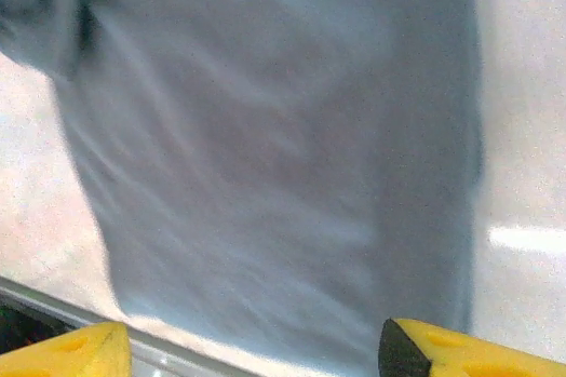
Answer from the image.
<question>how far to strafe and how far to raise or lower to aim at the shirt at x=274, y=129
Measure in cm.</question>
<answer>right by 0.9, then up by 1.4</answer>
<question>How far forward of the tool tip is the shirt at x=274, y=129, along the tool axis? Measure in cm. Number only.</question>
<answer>10.3</answer>
